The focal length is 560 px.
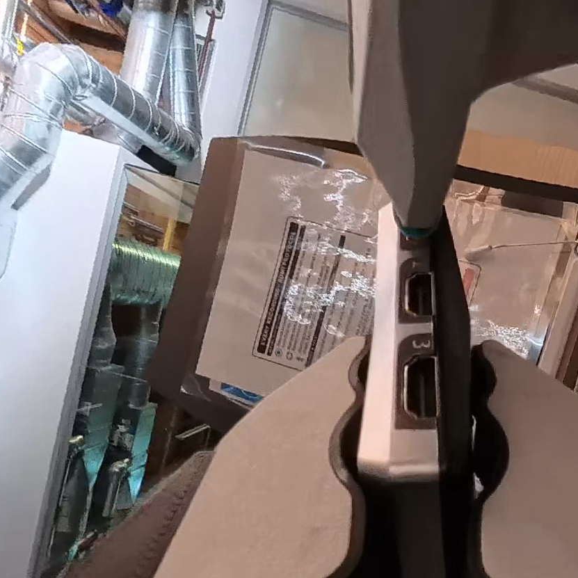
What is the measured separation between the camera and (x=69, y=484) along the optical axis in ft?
12.374

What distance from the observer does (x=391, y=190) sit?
0.359 ft

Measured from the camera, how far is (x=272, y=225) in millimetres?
531

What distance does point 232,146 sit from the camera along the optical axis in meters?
0.652

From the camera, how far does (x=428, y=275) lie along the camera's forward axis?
0.110m

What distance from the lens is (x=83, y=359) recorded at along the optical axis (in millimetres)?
3041

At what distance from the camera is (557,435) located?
8.5 cm

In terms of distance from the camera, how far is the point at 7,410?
9.949 ft

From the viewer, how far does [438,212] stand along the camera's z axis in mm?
108
